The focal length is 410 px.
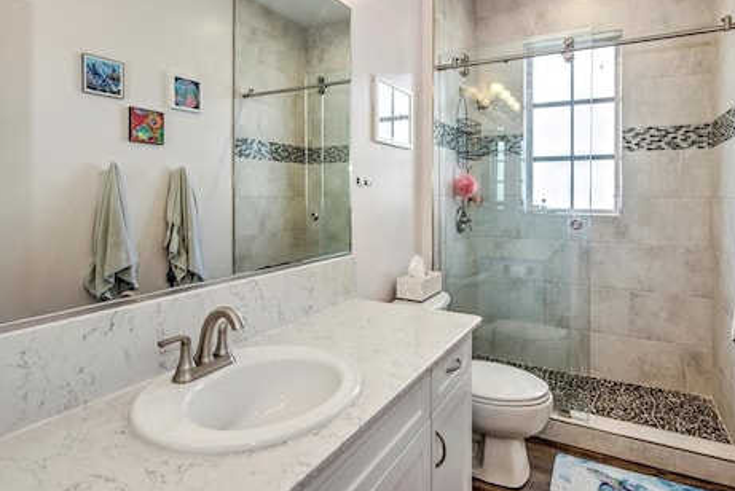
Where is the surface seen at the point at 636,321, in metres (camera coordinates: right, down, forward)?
(1.71, 0.47, 2.48)

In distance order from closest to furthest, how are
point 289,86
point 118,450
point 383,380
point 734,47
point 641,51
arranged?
point 118,450, point 383,380, point 289,86, point 734,47, point 641,51

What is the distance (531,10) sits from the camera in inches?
105

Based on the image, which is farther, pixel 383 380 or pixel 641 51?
pixel 641 51

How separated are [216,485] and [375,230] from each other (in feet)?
4.62

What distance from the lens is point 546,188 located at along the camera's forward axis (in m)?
2.36

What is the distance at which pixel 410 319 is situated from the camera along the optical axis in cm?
149

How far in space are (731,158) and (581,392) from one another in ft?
4.74

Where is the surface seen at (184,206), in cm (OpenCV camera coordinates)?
(-49, -11, 117)

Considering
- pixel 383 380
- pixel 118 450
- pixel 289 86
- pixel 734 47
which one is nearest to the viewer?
pixel 118 450

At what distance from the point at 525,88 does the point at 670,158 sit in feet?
3.20

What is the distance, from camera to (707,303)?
226cm

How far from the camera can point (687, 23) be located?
7.29 feet

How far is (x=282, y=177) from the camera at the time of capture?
1.48 m

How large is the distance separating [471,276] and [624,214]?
105 cm

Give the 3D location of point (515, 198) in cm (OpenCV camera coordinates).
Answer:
(91, -29, 240)

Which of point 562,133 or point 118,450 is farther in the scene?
point 562,133

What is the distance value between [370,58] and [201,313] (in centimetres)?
134

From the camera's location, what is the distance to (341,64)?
168 cm

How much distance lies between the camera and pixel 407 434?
3.49 ft

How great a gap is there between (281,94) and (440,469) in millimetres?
1315

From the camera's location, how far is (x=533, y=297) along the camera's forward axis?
2405mm

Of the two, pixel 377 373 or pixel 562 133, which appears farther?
pixel 562 133
